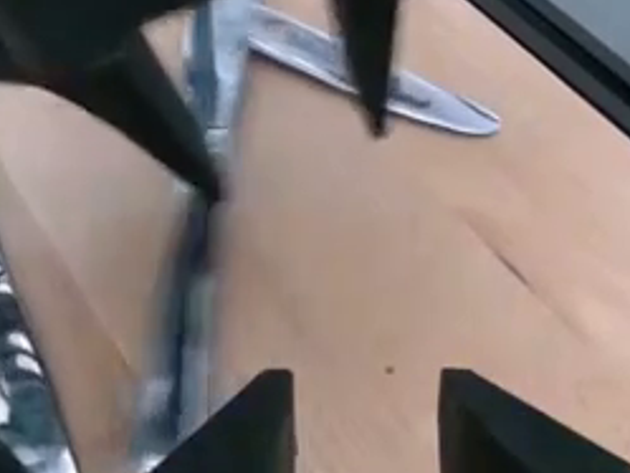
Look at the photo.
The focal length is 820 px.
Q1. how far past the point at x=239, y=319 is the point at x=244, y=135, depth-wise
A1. 3 cm.

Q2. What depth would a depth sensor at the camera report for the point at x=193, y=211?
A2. 22 cm.

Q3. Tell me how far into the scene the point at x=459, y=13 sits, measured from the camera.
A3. 26 cm.

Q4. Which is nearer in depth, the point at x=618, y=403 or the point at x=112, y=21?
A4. The point at x=112, y=21.

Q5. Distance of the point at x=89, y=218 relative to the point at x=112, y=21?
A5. 13 cm.

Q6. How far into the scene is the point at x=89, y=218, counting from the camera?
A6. 22 cm.

